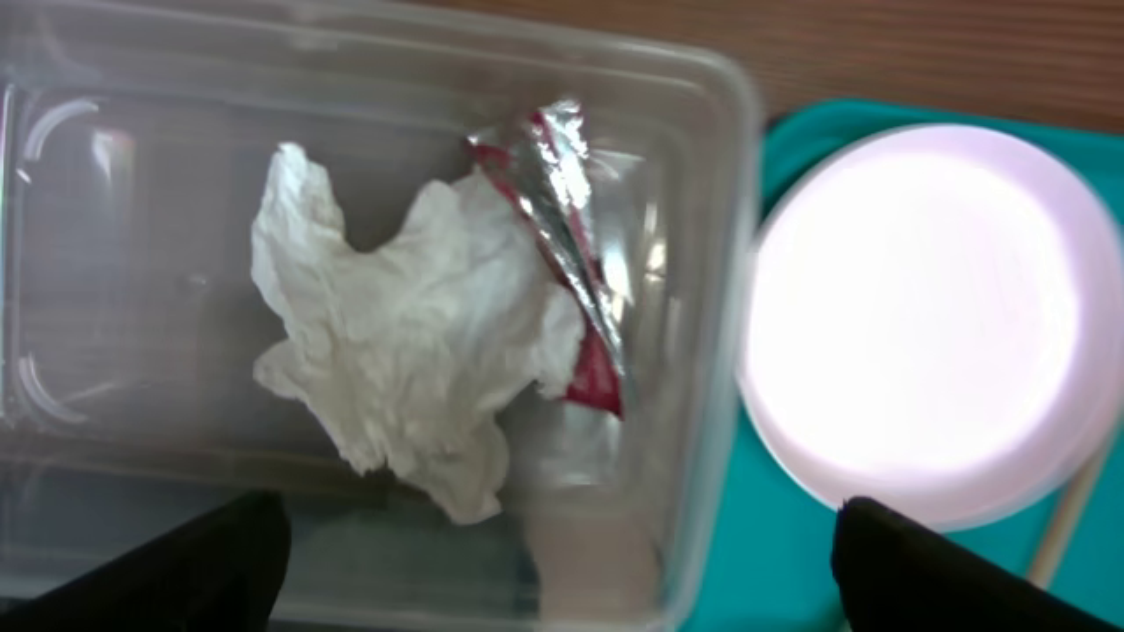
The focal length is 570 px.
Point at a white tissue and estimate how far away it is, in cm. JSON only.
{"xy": [434, 322], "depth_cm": 24.5}
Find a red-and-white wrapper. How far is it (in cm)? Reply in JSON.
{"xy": [533, 157], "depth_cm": 20.1}
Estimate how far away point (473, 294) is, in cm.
24.8
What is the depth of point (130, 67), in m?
0.250
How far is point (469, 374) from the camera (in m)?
0.246
